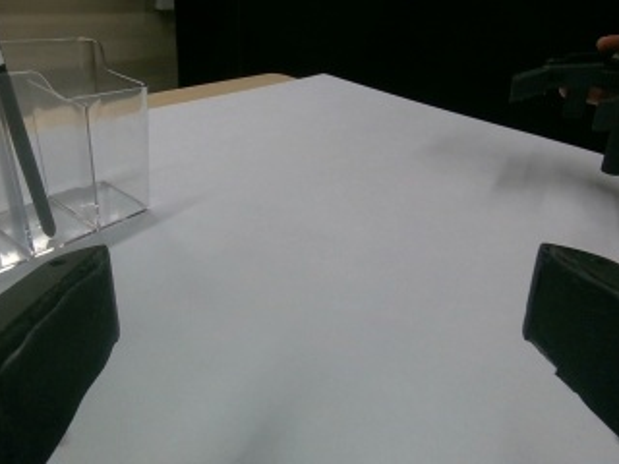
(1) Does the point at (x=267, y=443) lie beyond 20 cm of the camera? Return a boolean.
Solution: False
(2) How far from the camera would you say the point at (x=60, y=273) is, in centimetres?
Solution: Roughly 6.9 cm.
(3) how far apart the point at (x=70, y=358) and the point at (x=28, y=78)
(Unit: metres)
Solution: Roughly 0.171 m.
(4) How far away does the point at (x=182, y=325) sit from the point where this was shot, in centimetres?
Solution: Roughly 20.6 cm.
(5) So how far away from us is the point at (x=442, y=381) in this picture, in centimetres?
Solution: Roughly 20.8 cm.
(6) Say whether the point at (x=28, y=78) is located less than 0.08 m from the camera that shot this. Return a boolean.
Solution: False
